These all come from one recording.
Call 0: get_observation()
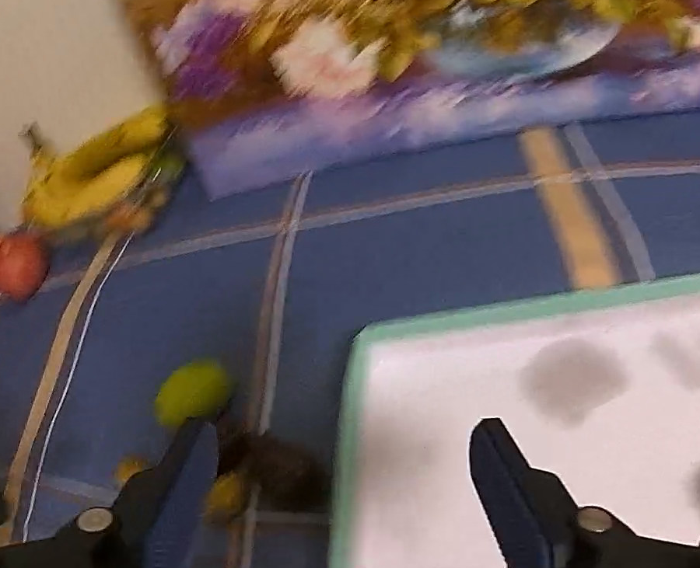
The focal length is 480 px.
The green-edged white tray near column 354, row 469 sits 22 centimeters from the camera.
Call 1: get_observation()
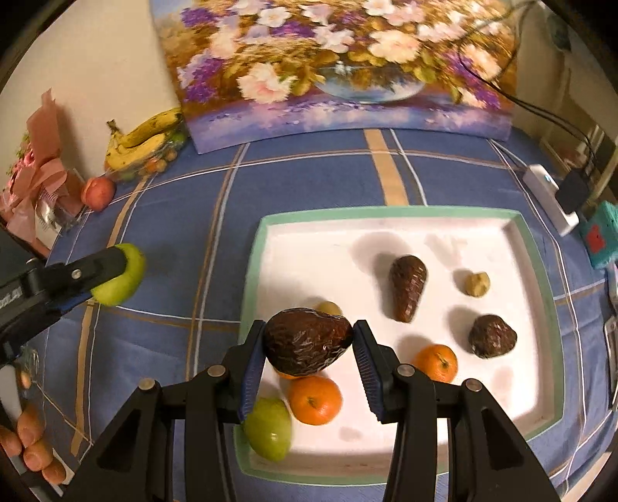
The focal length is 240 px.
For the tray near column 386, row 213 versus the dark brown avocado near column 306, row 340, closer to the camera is the dark brown avocado.
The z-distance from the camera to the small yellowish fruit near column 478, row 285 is 17 centimeters.
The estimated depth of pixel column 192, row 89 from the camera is 27 centimeters.
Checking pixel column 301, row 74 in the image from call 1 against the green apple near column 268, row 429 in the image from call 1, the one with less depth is the green apple near column 268, row 429 in the image from call 1.
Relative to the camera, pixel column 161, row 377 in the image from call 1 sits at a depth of 19 centimeters.
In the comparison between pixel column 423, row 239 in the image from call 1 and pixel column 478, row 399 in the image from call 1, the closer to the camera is pixel column 478, row 399 in the image from call 1.
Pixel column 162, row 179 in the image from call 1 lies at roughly 35 centimeters from the camera.
